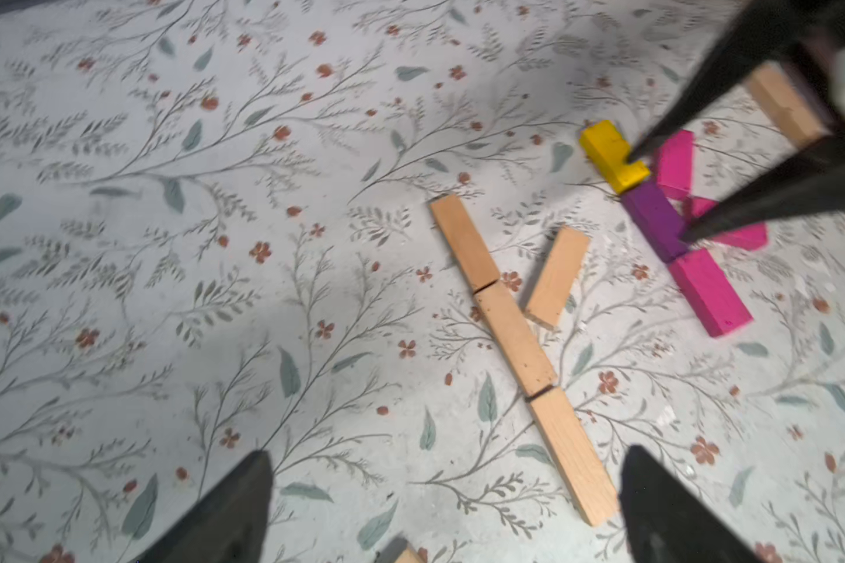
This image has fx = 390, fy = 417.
Operator: Relative to the gripper in the camera image, which side does the purple block located at 657,220 occupy, left or right?
Robot: right
Operator: Suppose the yellow block located at 610,154 gets flicked horizontally so it leaves the picture as soon as possible. Does it go left or right?
Robot: right
Operator: If the camera were level and pointing due north, would the yellow block located at 610,154 be toward the east or west?
Robot: east
